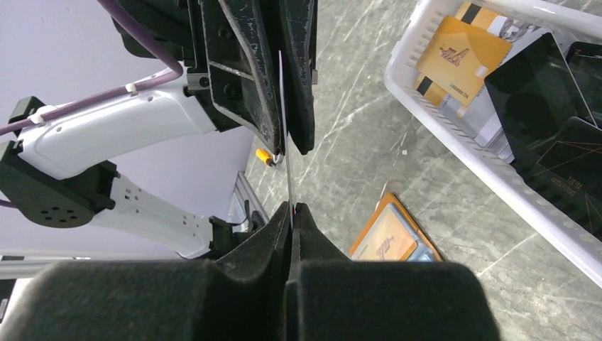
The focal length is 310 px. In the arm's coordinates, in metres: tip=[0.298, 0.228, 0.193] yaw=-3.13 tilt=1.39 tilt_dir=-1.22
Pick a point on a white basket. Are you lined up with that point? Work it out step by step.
White basket: pixel (576, 243)
Spot straight below the gripper: (509, 230)
Error right in the picture ≈ 0.054 m
Error up in the picture ≈ -0.015 m
Picture right, in the arm's axes = (cos(yaw), sin(yaw)) = (cos(-3.13), sin(-3.13)) = (-1.000, -0.012)
Picture up, in the arm's axes = (-sin(yaw), cos(yaw)) = (0.012, -1.000)
Move = error right × picture right + error up × picture up = 0.054 × (-1.000, -0.012) + (-0.015) × (0.012, -1.000) = (-0.054, 0.014) m
New position = tip + move = (0.298, 0.228) + (-0.054, 0.014) = (0.244, 0.242) m
Length of the move = √((-0.054)² + 0.014²) = 0.056 m
Lined up (within 0.02 m)? 0.056 ≥ 0.02, so no
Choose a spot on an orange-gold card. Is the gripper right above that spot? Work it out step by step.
Orange-gold card: pixel (465, 53)
Spot straight below the gripper: (509, 230)
Error right in the picture ≈ 0.006 m (as if seen from straight overhead; perspective puts the point's pixel left of the landing spot)
Error up in the picture ≈ 0.149 m
Picture right, in the arm's axes = (cos(yaw), sin(yaw)) = (cos(-3.13), sin(-3.13)) = (-1.000, -0.012)
Picture up, in the arm's axes = (-sin(yaw), cos(yaw)) = (0.012, -1.000)
Move = error right × picture right + error up × picture up = 0.006 × (-1.000, -0.012) + 0.149 × (0.012, -1.000) = (-0.004, -0.149) m
New position = tip + move = (0.298, 0.228) + (-0.004, -0.149) = (0.294, 0.079) m
Length of the move = √((-0.004)² + (-0.149)²) = 0.149 m
Lined up (within 0.02 m)? 0.149 ≥ 0.02, so no
